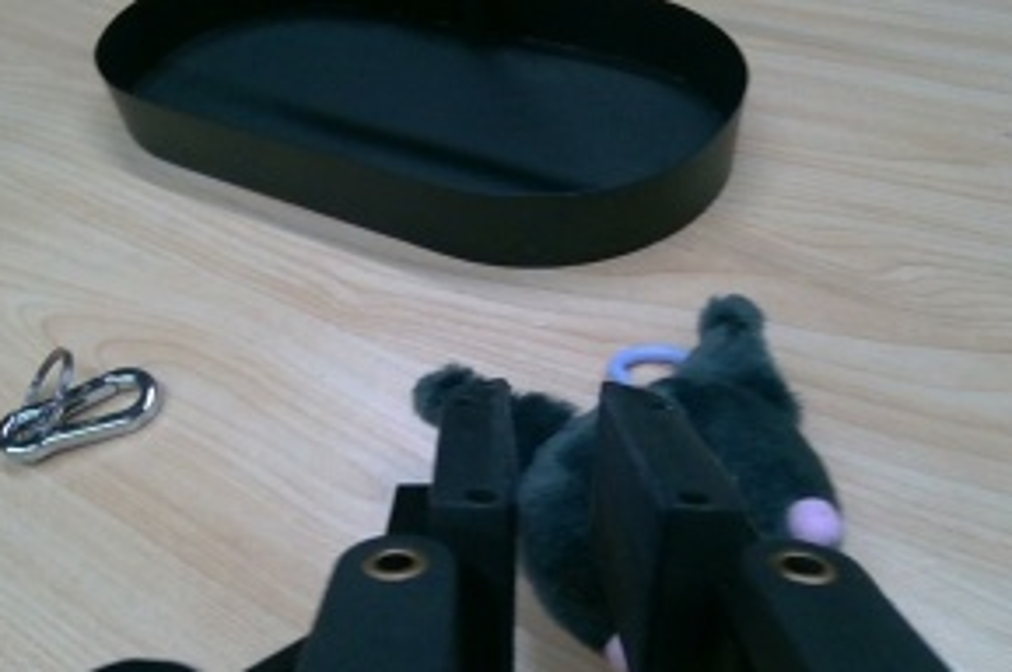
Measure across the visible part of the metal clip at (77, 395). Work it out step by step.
Actual size ≈ 4.3 cm
Endpoints: (4, 417), (145, 375)
Size in pixels = √((145 − 4)² + (417 − 375)²) = 147 px
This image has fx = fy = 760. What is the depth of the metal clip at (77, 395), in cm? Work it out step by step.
Depth = focal length × actual size / size in pixels = 760 × 4.3 / 147 = 22.2 cm
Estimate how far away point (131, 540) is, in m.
0.21
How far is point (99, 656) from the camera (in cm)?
19.0
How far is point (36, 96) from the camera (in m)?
0.38
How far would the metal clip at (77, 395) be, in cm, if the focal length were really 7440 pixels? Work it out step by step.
Depth = focal length × actual size / size in pixels = 7440 × 4.3 / 147 = 217.6 cm
